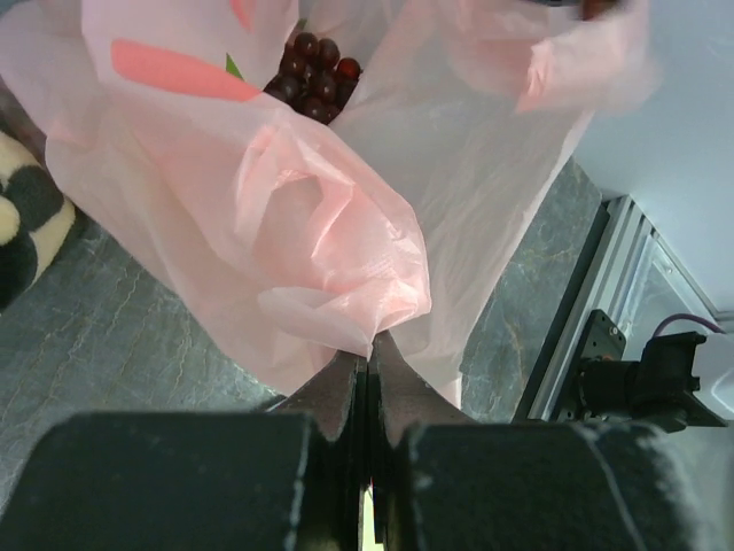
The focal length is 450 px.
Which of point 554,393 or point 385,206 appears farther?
point 554,393

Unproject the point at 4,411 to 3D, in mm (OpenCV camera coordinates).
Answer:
(-222, 81, 267)

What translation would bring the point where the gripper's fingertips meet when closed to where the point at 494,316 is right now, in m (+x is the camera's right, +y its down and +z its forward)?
(0.133, 0.024, 0.339)

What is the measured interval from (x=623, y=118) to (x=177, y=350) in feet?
1.965

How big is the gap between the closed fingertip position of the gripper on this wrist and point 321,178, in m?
0.052

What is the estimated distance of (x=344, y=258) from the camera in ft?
0.422

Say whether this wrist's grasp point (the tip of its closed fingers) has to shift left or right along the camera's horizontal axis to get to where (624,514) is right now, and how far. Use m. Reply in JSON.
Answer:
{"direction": "right", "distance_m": 0.018}

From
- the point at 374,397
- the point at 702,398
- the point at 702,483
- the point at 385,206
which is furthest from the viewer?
the point at 702,483

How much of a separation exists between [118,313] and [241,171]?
0.226 m

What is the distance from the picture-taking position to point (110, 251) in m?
0.311

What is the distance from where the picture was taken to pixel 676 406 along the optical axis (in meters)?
0.422

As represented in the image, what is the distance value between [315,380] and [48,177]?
0.847ft

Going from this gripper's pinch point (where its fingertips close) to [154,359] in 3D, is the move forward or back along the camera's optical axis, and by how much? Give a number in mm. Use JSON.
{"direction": "forward", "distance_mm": 164}

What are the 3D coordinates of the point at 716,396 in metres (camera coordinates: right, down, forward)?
(0.299, 0.104, 0.388)

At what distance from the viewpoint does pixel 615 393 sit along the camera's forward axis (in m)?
0.483

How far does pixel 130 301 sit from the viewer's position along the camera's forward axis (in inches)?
12.27

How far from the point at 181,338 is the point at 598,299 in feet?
1.662

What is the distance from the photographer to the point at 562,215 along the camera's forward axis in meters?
0.582

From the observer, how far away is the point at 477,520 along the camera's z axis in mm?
29

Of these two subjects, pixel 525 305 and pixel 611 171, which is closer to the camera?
pixel 525 305

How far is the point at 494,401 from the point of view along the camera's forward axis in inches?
18.43

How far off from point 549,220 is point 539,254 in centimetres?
5.3

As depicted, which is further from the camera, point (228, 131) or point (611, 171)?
point (611, 171)

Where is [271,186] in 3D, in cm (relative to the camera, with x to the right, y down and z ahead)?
(-3.1, -2.7, 13.5)

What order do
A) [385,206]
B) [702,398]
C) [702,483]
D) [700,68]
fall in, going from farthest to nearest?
[702,483] > [700,68] > [702,398] > [385,206]

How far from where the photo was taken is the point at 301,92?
35.6cm
